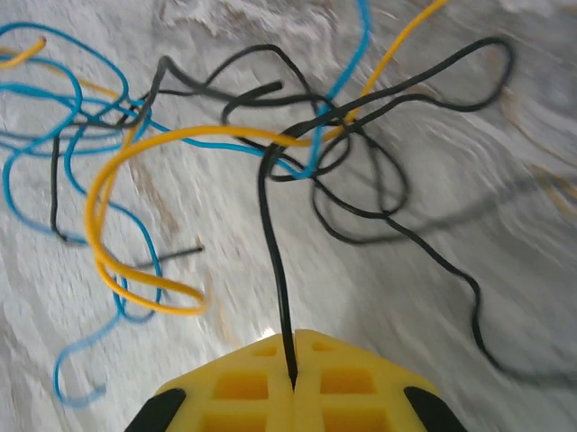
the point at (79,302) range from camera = 171 mm
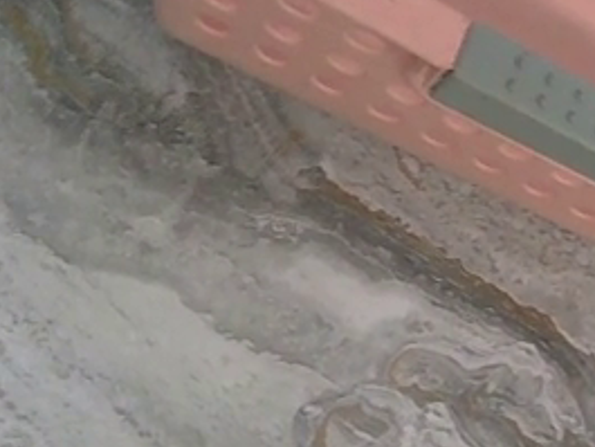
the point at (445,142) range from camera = 221 mm
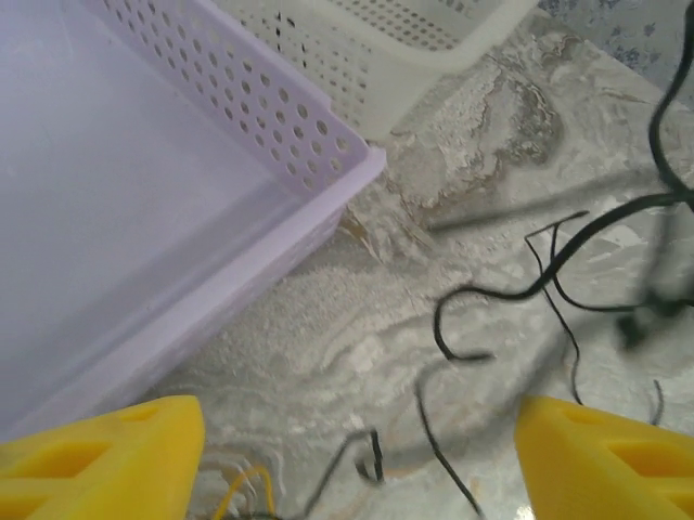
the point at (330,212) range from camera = 184 mm
